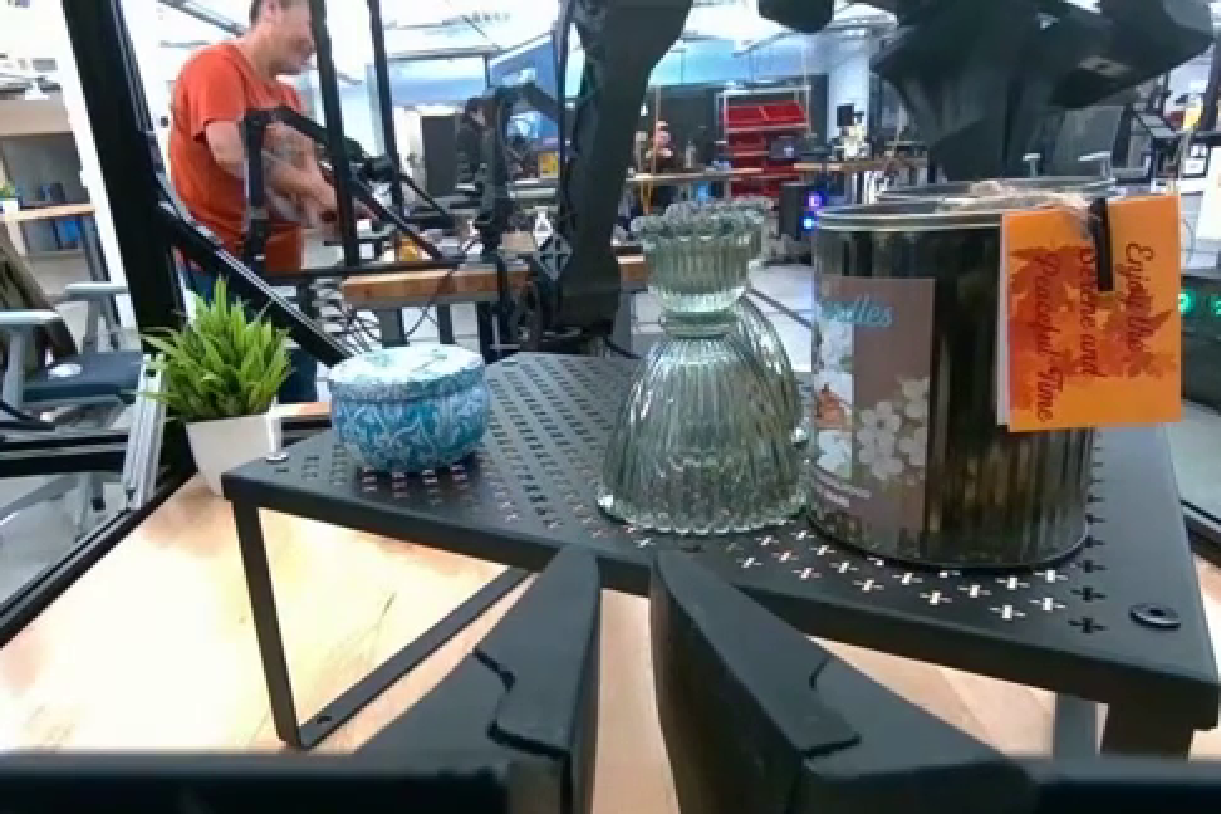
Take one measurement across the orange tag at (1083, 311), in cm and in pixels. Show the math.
Real size ≈ 3.8 cm
Opposite edges: (1001, 311), (1179, 311)
Size in the image = 1179 − 1001 = 178 px
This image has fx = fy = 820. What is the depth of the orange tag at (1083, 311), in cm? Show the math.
Depth = focal length × real size ÷ size in the image = 820 × 3.8 ÷ 178 = 17.5 cm
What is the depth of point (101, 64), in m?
0.645
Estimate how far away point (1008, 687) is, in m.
0.382
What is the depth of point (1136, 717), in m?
0.176
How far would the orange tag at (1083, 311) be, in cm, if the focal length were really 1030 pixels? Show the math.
Depth = focal length × real size ÷ size in the image = 1030 × 3.8 ÷ 178 = 22.0 cm
